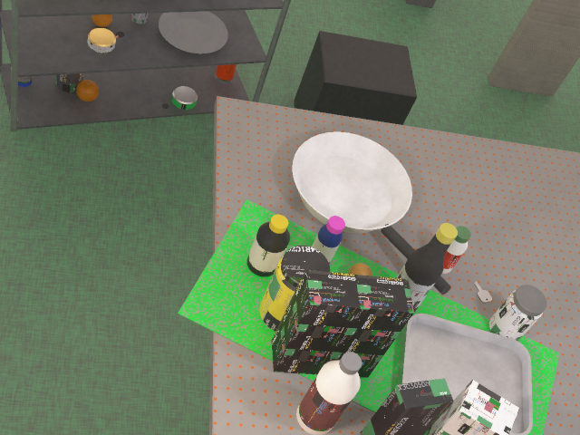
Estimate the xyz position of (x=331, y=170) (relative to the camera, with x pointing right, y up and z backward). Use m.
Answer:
(0.081, 0.092, -1.699)

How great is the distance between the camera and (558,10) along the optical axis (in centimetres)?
316.6

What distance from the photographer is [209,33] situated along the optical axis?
112.48 inches

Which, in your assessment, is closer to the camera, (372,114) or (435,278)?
(435,278)

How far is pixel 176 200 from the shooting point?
2703 mm

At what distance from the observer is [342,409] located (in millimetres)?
1286

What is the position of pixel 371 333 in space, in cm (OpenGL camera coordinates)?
(12.4, -17.8, -131.7)

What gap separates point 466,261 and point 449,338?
0.623 feet

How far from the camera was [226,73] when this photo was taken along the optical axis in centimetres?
302.6

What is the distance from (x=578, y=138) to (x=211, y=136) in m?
1.491

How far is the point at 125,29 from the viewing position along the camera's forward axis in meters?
2.769

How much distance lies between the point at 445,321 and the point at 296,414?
0.331m

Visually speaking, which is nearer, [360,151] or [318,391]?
[318,391]

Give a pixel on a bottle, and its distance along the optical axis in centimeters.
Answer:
(330, 236), 148.4 centimeters

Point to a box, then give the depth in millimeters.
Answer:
(410, 409), 1227 millimeters

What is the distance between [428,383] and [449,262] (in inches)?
15.09

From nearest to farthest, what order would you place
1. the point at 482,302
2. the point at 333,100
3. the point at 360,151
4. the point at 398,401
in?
the point at 398,401
the point at 482,302
the point at 360,151
the point at 333,100

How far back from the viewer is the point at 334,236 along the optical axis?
1483 millimetres

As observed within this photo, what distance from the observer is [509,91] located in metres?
3.473
